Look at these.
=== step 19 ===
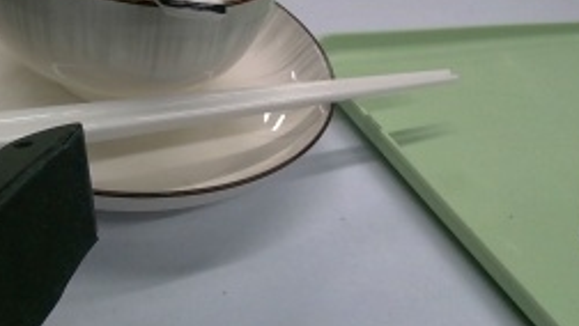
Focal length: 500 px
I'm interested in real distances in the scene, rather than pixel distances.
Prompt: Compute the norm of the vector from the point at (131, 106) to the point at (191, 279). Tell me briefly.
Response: approx 62 millimetres

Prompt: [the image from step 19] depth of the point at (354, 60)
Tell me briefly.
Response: About 307 millimetres.

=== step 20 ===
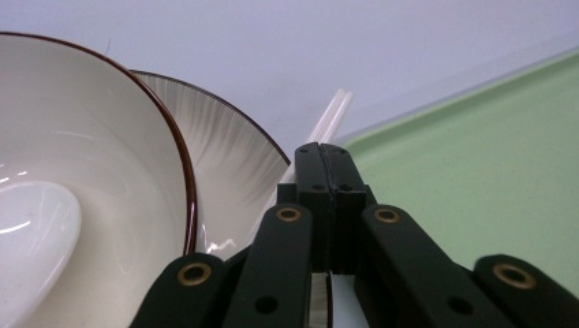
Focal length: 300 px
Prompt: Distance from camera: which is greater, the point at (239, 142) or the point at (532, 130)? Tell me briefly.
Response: The point at (532, 130), it's more distant.

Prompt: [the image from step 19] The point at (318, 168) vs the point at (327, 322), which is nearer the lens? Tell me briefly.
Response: Looks like the point at (327, 322).

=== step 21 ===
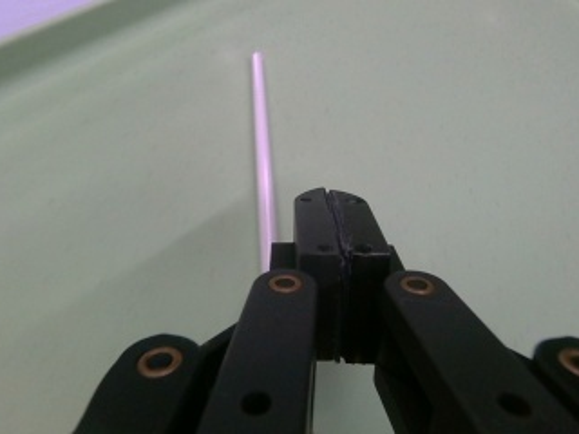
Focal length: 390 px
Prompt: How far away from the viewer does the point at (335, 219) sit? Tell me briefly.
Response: About 91 millimetres.

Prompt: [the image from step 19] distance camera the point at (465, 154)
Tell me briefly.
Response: 269 millimetres or so.

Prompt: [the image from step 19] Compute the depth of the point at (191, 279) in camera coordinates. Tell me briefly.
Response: 172 millimetres or so.

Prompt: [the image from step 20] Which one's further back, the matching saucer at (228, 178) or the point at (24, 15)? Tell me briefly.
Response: I think the point at (24, 15).

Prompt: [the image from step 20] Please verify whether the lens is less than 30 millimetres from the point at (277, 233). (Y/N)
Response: N

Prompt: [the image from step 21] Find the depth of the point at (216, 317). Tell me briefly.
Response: The point at (216, 317) sits about 109 millimetres away.

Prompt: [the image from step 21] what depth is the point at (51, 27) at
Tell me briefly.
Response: Looks like 124 millimetres.

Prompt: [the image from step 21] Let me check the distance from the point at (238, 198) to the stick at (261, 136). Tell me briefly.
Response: Best guess: 24 millimetres.

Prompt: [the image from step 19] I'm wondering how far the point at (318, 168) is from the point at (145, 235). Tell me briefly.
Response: About 86 millimetres apart.

